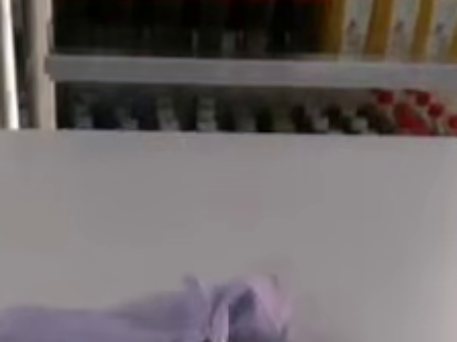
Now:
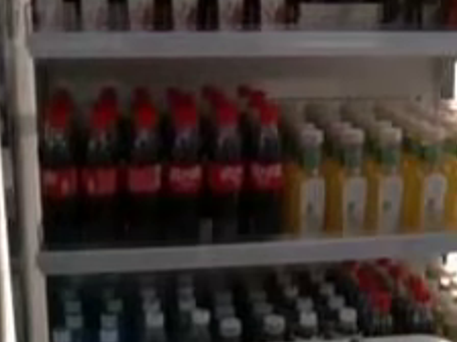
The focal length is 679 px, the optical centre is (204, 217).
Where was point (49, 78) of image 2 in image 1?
out of view
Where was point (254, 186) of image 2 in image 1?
out of view
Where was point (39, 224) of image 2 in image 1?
[49, 23]
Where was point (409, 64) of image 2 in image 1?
out of view
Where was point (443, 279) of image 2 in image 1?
out of view
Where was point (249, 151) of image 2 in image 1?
out of view
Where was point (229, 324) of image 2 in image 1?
hidden
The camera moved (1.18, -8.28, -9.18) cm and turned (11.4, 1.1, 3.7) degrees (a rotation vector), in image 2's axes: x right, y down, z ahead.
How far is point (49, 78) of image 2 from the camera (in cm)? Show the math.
Same point in image 1: out of view, so can't triangulate
Estimated depth ~ 136.8 cm
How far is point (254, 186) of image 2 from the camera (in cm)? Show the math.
Same point in image 1: out of view, so can't triangulate
Estimated depth ~ 115.6 cm
